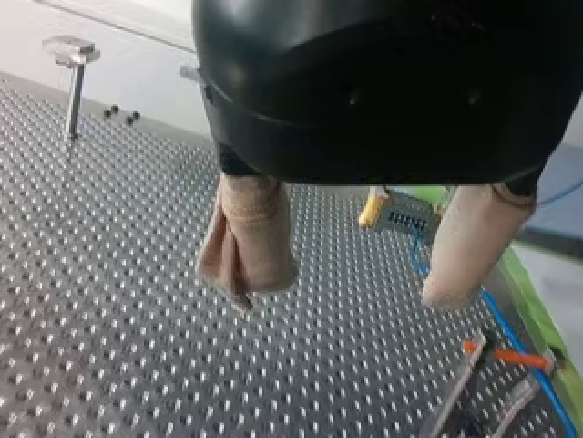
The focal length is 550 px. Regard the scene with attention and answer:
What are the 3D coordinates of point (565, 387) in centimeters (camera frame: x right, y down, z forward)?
(25.7, 15.8, 49.9)

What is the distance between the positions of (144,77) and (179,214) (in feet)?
2.678

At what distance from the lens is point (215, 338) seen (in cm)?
42.0

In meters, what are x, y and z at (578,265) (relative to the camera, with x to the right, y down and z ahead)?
(0.459, 0.074, 0.856)

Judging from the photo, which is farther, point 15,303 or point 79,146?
point 79,146

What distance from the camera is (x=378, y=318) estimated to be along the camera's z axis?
1.703 ft

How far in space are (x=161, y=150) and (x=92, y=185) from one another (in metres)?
0.156

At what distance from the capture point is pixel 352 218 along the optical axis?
72.1 cm

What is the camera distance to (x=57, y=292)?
41.9cm

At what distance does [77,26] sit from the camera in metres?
1.268

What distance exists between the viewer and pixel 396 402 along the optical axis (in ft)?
1.359

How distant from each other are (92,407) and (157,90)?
108.3 cm

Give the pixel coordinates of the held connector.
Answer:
[398, 219]

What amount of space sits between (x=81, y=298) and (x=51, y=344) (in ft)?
0.178

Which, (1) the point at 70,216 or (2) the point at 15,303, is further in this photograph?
(1) the point at 70,216

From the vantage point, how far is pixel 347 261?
603 mm

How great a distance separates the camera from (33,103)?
2.444 ft

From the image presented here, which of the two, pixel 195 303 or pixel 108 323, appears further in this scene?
pixel 195 303

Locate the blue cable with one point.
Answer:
[509,333]
